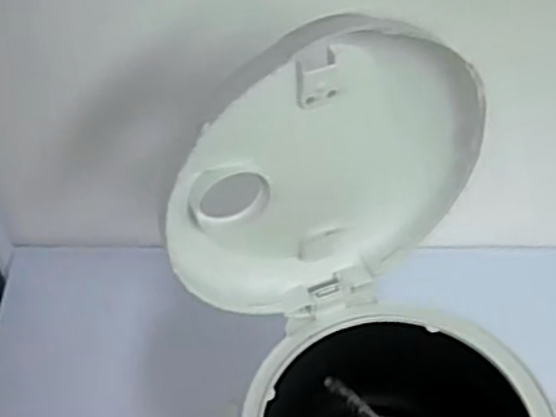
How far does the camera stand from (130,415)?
2.153 ft

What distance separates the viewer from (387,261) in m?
0.518

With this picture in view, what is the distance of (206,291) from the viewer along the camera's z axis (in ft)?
1.485

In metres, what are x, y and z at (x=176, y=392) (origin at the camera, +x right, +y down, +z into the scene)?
(-0.092, 0.168, 0.663)

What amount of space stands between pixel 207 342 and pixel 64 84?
26.4 centimetres

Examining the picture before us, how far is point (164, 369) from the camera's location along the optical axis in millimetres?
676

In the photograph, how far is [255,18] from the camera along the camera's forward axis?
0.735m

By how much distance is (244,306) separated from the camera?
1.568 feet

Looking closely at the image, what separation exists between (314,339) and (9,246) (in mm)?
392

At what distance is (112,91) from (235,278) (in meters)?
0.268

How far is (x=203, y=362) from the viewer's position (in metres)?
0.675

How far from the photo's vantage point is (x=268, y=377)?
484mm

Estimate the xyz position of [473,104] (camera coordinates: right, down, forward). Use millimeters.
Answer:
(118, -62, 445)

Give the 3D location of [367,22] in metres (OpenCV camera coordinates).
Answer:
(0.044, -0.091, 0.368)

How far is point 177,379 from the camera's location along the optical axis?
2.195 ft
